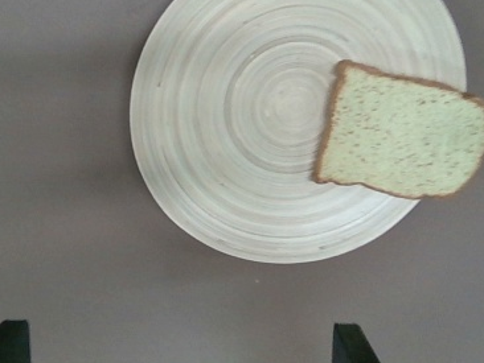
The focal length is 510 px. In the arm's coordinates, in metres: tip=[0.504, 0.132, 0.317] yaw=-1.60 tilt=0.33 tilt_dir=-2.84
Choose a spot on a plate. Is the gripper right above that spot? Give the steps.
Plate: at (240, 58)
Spot straight below the gripper: (163, 83)
Offset right in the image ≈ 0.067 m
Offset up in the image ≈ 0.013 m
Image right, in the arm's axes = (cos(yaw), sin(yaw)) = (cos(-1.60), sin(-1.60)) = (-0.029, -1.000)
Image up, in the arm's axes = (-sin(yaw), cos(yaw)) = (1.000, -0.029)
Move = offset right * image right + offset up * image up = 0.067 * (-0.029, -1.000) + 0.013 * (1.000, -0.029) = (0.011, -0.067) m
Goal = tip + move = (0.504, 0.132) + (0.011, -0.067) = (0.515, 0.065) m
Distance to move = sqrt(0.011^2 + (-0.067)^2) = 0.068 m
Lined up (within 0.02 m)? 0.068 >= 0.02, so no
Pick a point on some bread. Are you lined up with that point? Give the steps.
Bread: at (406, 137)
Spot straight below the gripper: (163, 83)
Offset right in the image ≈ 0.213 m
Offset up in the image ≈ -0.058 m
Image right, in the arm's axes = (cos(yaw), sin(yaw)) = (cos(-1.60), sin(-1.60)) = (-0.029, -1.000)
Image up, in the arm's axes = (-sin(yaw), cos(yaw)) = (1.000, -0.029)
Move = offset right * image right + offset up * image up = 0.213 * (-0.029, -1.000) + (-0.058) * (1.000, -0.029) = (-0.064, -0.211) m
Goal = tip + move = (0.504, 0.132) + (-0.064, -0.211) = (0.440, -0.079) m
Distance to move = sqrt((-0.064)^2 + (-0.211)^2) = 0.220 m
Lined up (within 0.02 m)? 0.220 >= 0.02, so no
